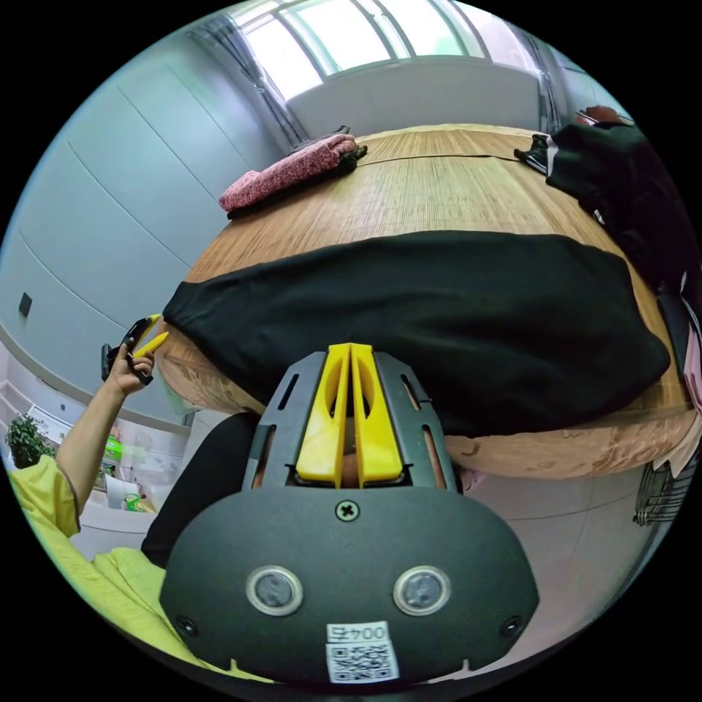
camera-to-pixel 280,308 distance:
0.31 metres
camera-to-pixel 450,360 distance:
0.16 metres
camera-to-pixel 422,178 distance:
0.43 metres
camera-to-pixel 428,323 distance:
0.19 metres
